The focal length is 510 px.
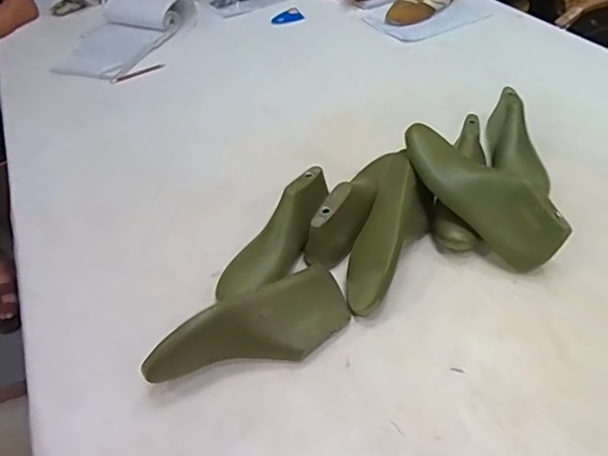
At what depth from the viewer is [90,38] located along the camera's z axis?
1394 mm

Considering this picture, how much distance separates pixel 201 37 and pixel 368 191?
91.4cm

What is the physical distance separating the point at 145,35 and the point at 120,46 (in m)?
0.09

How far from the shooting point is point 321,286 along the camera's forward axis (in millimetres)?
699

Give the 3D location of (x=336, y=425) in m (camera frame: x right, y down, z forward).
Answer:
(0.038, 0.235, 0.601)

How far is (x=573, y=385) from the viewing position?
0.60 m

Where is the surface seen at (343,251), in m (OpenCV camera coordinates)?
(0.061, 0.036, 0.768)

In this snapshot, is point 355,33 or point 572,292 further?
point 355,33

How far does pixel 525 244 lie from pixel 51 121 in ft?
2.98

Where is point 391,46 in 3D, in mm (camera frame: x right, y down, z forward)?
(234, -485, 1351)

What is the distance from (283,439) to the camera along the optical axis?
59.8 cm

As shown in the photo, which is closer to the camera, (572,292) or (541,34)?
(572,292)

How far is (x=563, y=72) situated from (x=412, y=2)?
492 millimetres

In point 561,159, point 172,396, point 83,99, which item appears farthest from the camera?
point 83,99

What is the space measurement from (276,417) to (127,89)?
914 mm

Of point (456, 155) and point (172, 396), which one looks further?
point (456, 155)

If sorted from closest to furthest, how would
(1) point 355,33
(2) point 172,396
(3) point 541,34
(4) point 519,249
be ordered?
(2) point 172,396
(4) point 519,249
(3) point 541,34
(1) point 355,33

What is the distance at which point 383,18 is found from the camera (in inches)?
56.45

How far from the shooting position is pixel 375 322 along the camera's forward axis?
0.70m

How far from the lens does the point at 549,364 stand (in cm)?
62.7

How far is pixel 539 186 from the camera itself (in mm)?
846

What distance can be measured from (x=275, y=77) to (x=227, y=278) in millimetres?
778

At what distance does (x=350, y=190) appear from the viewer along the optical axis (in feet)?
2.50
